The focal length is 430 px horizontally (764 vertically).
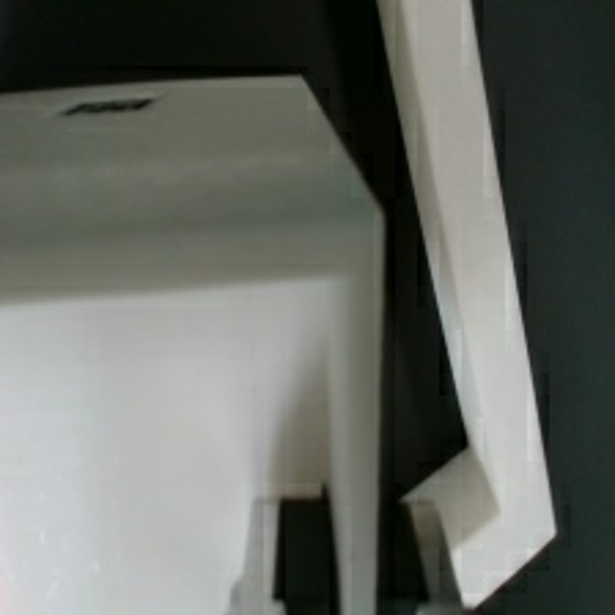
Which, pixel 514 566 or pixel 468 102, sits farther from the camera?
pixel 514 566

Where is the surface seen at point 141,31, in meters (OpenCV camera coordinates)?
(-0.061, -0.054, 0.155)

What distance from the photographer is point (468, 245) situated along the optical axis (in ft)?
0.50

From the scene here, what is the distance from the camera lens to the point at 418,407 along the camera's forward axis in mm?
194

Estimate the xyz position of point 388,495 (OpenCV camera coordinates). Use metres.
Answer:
(0.035, 0.050, 0.200)

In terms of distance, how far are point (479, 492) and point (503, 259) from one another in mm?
61

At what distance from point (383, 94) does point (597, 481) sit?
0.15 meters

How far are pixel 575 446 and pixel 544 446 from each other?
1.6cm

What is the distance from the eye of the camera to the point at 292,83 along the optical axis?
163 mm

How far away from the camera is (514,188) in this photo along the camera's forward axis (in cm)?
18.0

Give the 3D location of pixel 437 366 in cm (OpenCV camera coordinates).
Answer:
(5.6, 1.6, 19.2)

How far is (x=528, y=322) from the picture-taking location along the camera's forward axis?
19.2 cm

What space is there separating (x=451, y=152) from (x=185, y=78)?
0.10m

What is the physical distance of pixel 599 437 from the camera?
0.21 metres

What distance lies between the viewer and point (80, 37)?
15.3 cm

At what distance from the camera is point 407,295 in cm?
18.4

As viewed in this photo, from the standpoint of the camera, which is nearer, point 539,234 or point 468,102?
point 468,102

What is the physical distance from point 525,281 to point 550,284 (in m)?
0.01

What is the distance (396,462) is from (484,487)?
0.04 m

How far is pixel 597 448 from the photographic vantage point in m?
0.21
